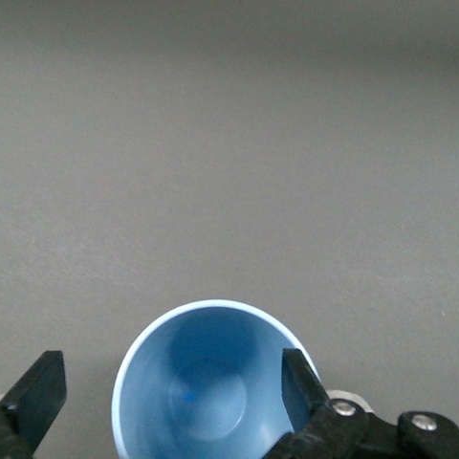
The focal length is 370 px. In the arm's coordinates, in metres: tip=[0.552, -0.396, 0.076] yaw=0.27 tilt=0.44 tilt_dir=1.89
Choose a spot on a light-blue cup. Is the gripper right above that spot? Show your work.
Light-blue cup: at (198, 394)
Spot straight below the gripper: (184, 372)
Error right in the image: about 0.008 m
Error up in the image: about -0.013 m
Image right, in the arm's axes = (cos(yaw), sin(yaw)) = (cos(0.27), sin(0.27)) = (0.964, 0.267)
Image up, in the arm's axes = (-sin(yaw), cos(yaw)) = (-0.267, 0.964)
Move = error right * image right + error up * image up = 0.008 * (0.964, 0.267) + (-0.013) * (-0.267, 0.964) = (0.011, -0.010) m
New position = tip + move = (0.552, -0.396) + (0.011, -0.010) = (0.563, -0.406) m
Length of the move = sqrt(0.011^2 + (-0.010)^2) = 0.015 m
Lined up (within 0.02 m)? 0.015 < 0.02, so yes
